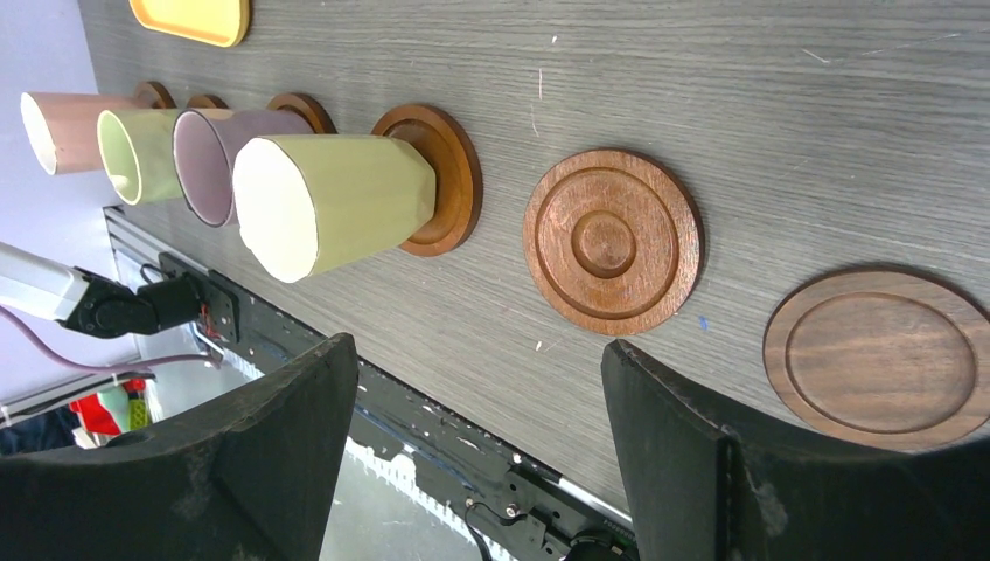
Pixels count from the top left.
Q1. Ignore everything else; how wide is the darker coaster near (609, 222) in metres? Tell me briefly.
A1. About 0.107 metres across.

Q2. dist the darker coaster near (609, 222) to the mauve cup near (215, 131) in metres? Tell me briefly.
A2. ~0.283 metres

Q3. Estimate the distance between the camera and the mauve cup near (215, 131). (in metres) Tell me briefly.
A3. I'd say 0.357 metres.

